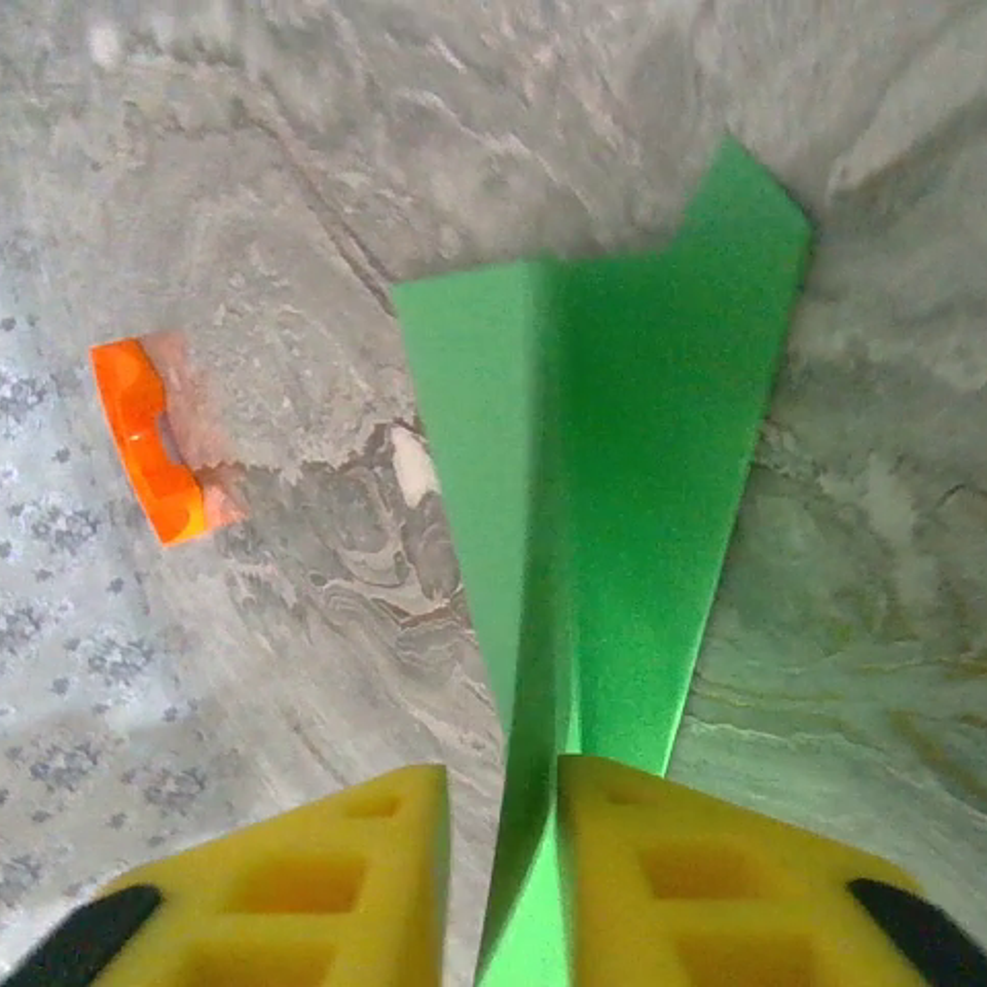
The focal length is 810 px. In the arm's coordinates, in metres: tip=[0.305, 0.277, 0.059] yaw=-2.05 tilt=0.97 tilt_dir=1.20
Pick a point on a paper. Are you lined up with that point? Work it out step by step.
Paper: pixel (636, 494)
Spot straight below the gripper: (734, 661)
Offset right in the picture: about -0.017 m
Offset up in the picture: about 0.020 m
Picture right, in the arm's axes = (cos(yaw), sin(yaw)) = (cos(-2.05), sin(-2.05)) = (-0.461, -0.887)
Picture up, in the arm's axes = (-sin(yaw), cos(yaw)) = (0.887, -0.461)
Move = offset right * picture right + offset up * picture up = -0.017 * (-0.461, -0.887) + 0.020 * (0.887, -0.461) = (0.026, 0.006) m
New position = tip + move = (0.305, 0.277) + (0.026, 0.006) = (0.331, 0.283) m
Distance to move = sqrt(0.026^2 + 0.006^2) = 0.027 m
Lined up (within 0.02 m)? 0.027 >= 0.02, so no
